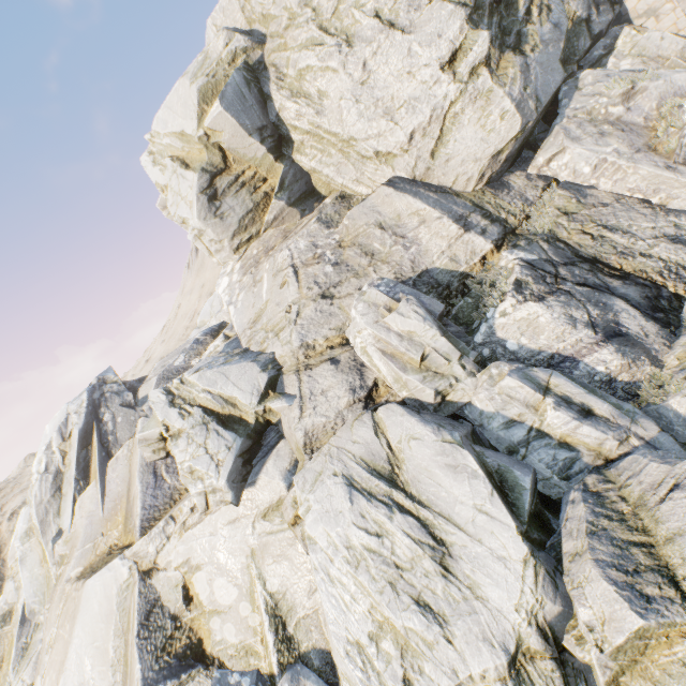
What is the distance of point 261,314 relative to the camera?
45.9 feet

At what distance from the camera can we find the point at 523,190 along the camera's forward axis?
12.2 meters

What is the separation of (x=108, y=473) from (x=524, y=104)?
20166mm

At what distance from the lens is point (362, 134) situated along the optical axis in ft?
43.5

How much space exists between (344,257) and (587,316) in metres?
8.01

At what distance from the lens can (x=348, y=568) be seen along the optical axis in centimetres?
702

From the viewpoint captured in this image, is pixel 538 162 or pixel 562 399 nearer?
pixel 562 399

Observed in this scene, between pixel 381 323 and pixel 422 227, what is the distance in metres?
4.53

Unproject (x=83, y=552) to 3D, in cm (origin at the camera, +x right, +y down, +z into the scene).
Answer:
(-917, 739, 1210)

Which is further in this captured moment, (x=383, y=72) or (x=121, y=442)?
(x=121, y=442)

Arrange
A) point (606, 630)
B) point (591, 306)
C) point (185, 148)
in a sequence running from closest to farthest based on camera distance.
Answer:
point (606, 630) → point (591, 306) → point (185, 148)

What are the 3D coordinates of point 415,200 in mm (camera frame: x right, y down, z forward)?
(2587, -5079, 12266)

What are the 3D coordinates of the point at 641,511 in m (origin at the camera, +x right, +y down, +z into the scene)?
(4.59, 2.60, 5.28)

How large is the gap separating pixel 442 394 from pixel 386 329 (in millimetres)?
2251

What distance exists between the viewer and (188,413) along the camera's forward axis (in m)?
11.5

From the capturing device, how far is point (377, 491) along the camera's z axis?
777 centimetres

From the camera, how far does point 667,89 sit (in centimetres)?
1088

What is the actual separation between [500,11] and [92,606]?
931 inches

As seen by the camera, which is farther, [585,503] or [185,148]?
[185,148]

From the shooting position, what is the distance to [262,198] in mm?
16922

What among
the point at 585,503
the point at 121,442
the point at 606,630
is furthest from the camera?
the point at 121,442

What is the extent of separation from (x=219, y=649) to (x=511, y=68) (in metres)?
19.1

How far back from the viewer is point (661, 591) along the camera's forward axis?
4324mm
